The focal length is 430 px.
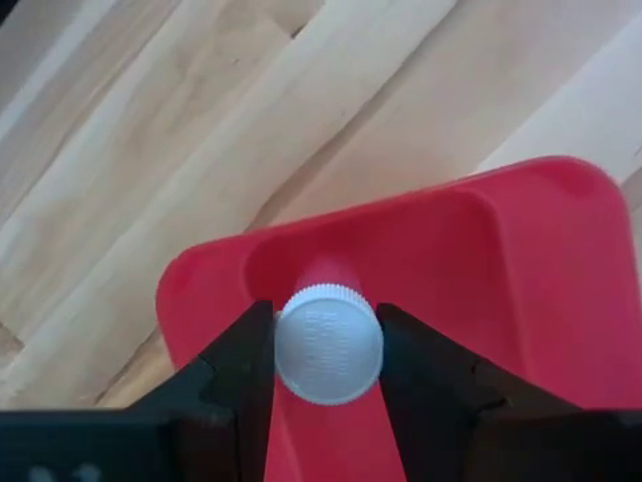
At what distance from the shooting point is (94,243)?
0.609 feet

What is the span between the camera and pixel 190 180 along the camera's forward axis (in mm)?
180

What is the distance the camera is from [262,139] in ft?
0.58

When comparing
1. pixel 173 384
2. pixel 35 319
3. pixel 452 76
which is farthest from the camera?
pixel 35 319

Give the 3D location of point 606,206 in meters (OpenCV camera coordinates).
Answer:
(0.111, -0.013, 0.177)

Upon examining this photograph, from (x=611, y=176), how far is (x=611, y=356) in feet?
0.24

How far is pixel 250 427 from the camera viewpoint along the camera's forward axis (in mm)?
72

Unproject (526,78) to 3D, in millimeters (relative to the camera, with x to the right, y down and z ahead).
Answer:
(78, -62, 171)

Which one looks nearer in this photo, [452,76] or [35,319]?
[452,76]

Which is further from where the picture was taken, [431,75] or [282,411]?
[282,411]

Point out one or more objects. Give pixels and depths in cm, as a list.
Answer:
- medicine bottle [327,350]: 9.7 cm

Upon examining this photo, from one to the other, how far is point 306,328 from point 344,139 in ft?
0.33

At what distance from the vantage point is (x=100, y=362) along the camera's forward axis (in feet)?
0.64

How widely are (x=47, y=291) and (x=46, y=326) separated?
0.056 ft

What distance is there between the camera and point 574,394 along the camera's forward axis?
189 mm

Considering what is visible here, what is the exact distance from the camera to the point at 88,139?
179 mm

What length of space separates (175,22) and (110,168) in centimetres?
6.6

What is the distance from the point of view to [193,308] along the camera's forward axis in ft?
0.59
